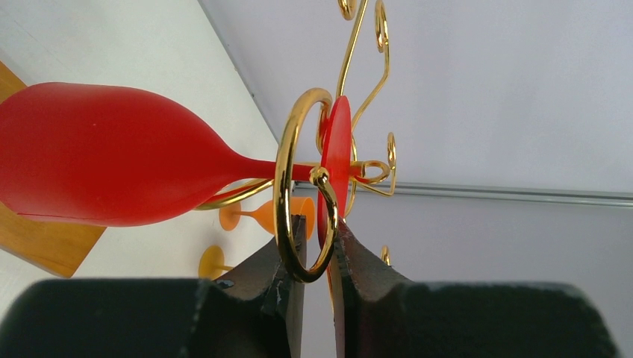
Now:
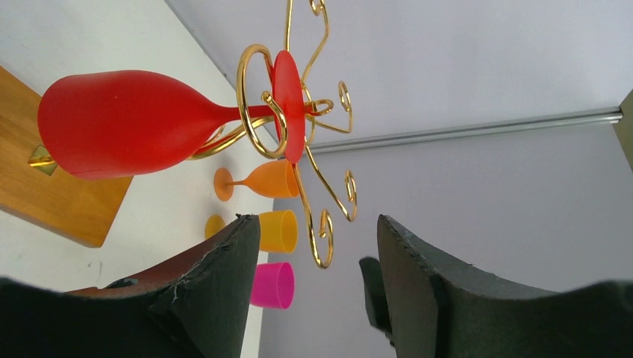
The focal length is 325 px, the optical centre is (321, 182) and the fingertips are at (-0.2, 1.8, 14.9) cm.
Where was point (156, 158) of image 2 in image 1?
[139, 213]
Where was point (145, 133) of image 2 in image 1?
[127, 179]
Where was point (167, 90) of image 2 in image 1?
[171, 123]
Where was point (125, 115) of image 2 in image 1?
[104, 151]
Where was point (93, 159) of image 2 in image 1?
[53, 201]
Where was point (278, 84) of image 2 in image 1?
[329, 141]
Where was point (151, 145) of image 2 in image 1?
[134, 195]
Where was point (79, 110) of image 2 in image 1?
[45, 132]
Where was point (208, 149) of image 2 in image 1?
[215, 200]
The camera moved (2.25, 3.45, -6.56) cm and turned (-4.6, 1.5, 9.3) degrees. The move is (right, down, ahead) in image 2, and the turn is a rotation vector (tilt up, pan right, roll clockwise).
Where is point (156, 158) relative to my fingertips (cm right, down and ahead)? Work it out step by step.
In image 1: (139, 213)
Lens distortion: small
With the camera's turn undone = (139, 213) rotated by (4.6, -1.5, -9.3) degrees = (135, 217)
Parallax in y = 217 − 158 = 59 px
Pixels from centre = 217 − 182 = 35 px
Depth = (focal length × move down − pixels from centre × move ahead) / parallax = (325 × 3.45 − 35 × (-6.56)) / 59 = (1121.25 − (-229.6)) / 59 = 1350.85 / 59 = 22.9 cm
Right of the camera = (x − centre x) × depth / focal length = (156 − 321) × 22.9 / 325 = -11.6 cm
Down from the camera = (y − centre y) × depth / focal length = (158 − 182) × 22.9 / 325 = -1.7 cm
Offset = (right, down, depth) − fingertips = (-11.6, -1.7, 22.9) − (-0.2, 1.8, 14.9) = (-11.4, -3.5, 8.0) cm
Between the fingers? no
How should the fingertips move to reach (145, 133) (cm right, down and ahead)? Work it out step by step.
In image 1: (127, 179)
Lens distortion: small
With the camera's turn undone = (127, 179) rotated by (4.6, -1.5, -9.3) degrees = (115, 185)
Parallax in y = 185 − 133 = 52 px
Pixels from centre = 185 − 182 = 3 px
Depth = (focal length × move down − pixels from centre × move ahead) / parallax = (325 × 3.45 − 3 × (-6.56)) / 52 = (1121.25 − (-19.68)) / 52 = 1140.93 / 52 = 21.9 cm
Right of the camera = (x − centre x) × depth / focal length = (145 − 321) × 21.9 / 325 = -11.9 cm
Down from the camera = (y − centre y) × depth / focal length = (133 − 182) × 21.9 / 325 = -3.3 cm
Offset = (right, down, depth) − fingertips = (-11.9, -3.3, 21.9) − (-0.2, 1.8, 14.9) = (-11.7, -5.1, 7.0) cm
Between the fingers? no
